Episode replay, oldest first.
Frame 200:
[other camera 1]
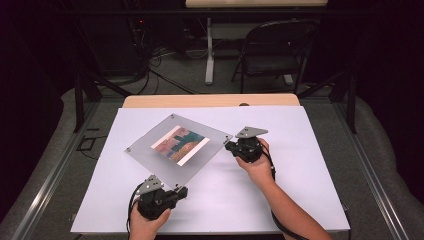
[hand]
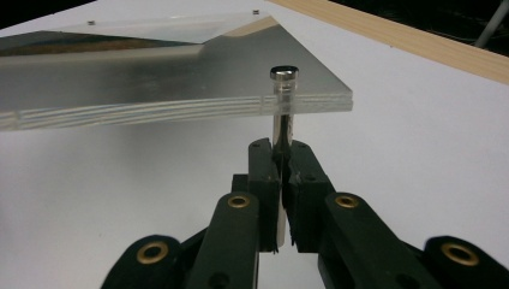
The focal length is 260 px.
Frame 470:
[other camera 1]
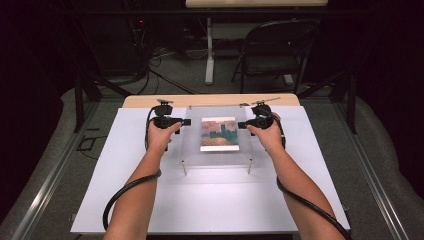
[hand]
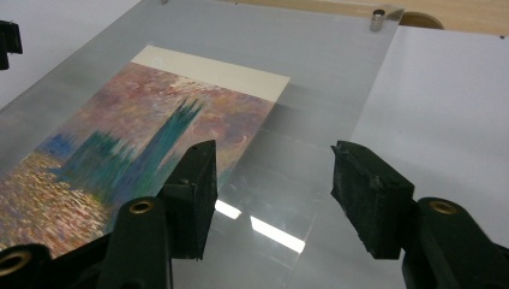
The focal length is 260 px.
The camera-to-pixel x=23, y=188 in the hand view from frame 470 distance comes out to 5.9 inches.
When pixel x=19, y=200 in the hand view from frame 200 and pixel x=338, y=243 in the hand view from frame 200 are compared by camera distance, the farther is pixel x=19, y=200 in the hand view from frame 200.
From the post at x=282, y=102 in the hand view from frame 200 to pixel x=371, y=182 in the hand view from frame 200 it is 5.2 inches.
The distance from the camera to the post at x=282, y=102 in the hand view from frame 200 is 3.1 inches.
